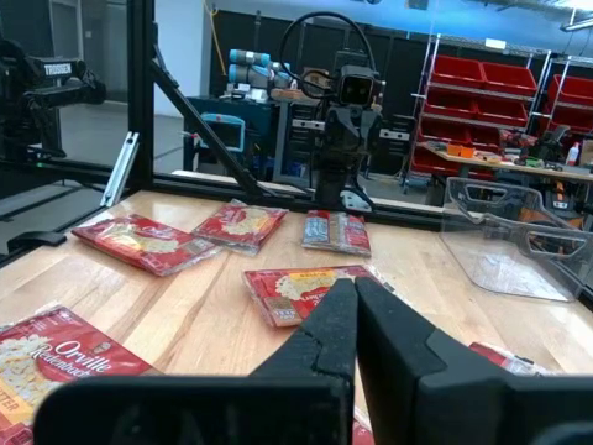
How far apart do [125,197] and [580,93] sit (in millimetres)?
4294

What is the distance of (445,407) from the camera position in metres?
0.049

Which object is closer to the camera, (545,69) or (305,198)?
(305,198)

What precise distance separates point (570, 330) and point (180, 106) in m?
0.663

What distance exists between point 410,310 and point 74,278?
1.468ft

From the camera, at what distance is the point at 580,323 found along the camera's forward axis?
1.552 ft

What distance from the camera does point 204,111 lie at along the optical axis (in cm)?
267.1

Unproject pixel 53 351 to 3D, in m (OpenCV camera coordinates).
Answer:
(-0.188, 0.100, 0.315)

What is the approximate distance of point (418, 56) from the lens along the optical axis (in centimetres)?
402.8

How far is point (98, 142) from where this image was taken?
3.865 m

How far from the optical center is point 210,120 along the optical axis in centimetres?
261.7

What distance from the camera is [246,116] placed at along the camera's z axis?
8.739ft

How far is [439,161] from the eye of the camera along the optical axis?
3.387 meters

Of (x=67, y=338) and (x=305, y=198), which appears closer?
(x=67, y=338)

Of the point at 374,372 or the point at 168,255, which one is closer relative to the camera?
the point at 374,372

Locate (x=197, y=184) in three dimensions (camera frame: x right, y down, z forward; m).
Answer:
(-0.189, -0.072, 0.774)

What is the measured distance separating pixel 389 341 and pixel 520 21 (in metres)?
5.080

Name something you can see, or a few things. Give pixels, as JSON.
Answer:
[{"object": "clear basket", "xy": [508, 252]}]
